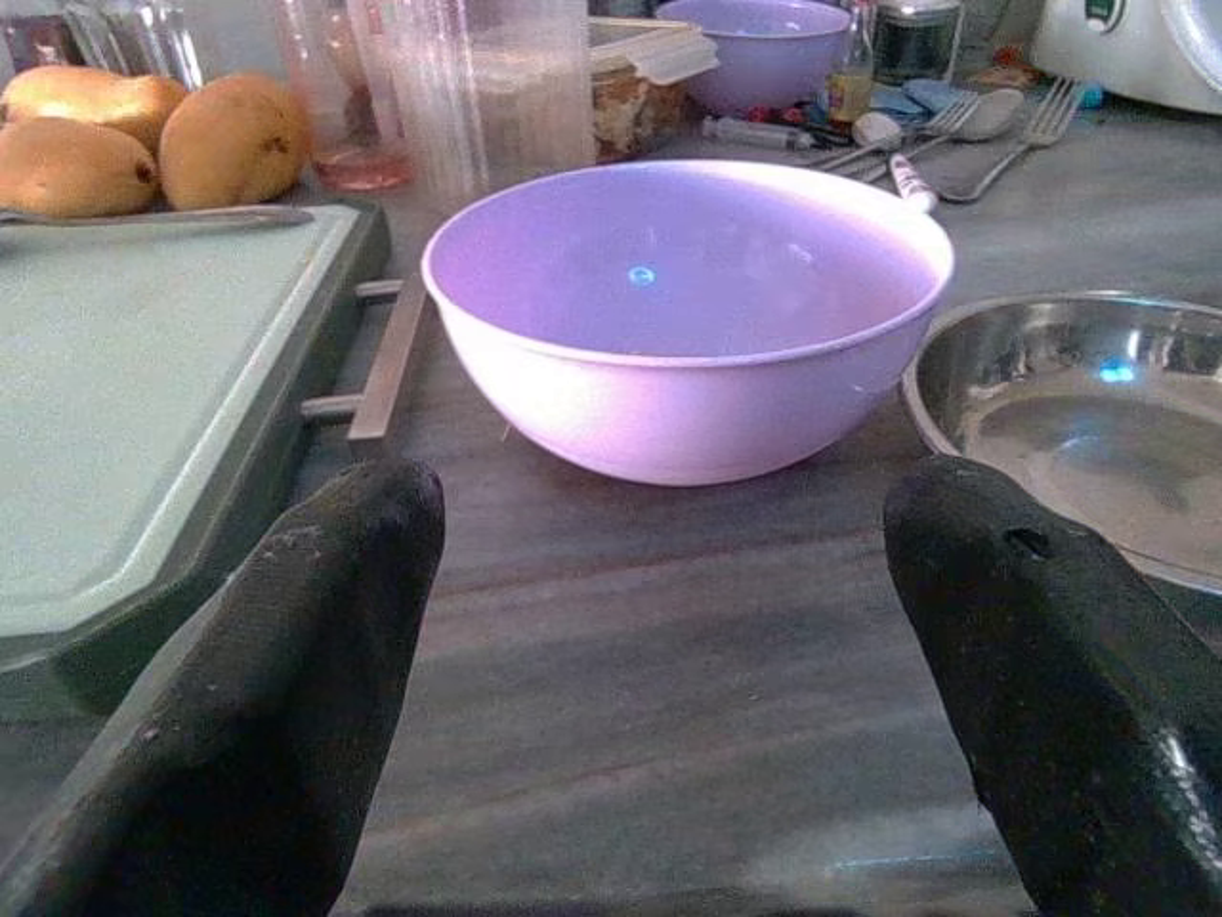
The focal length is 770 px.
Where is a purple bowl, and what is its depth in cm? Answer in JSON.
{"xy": [678, 316], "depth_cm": 25.3}
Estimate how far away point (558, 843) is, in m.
0.140
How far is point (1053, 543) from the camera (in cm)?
7.3
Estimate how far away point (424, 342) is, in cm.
28.2
